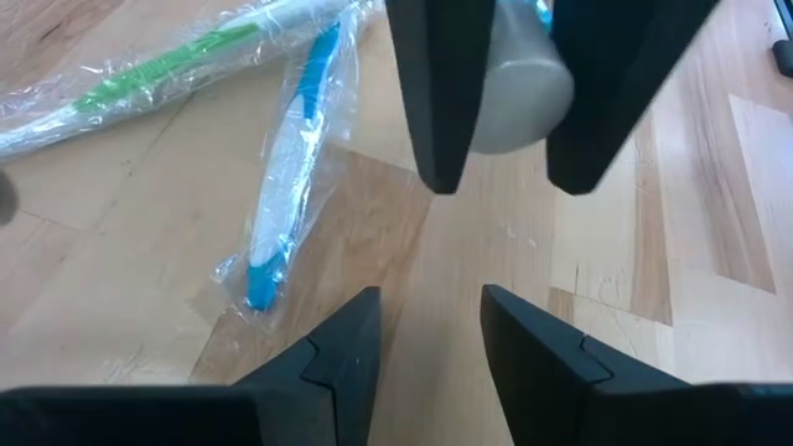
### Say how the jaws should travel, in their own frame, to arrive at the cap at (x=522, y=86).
right: 0.9 centimetres, then up: 5.5 centimetres, then back: 3.0 centimetres

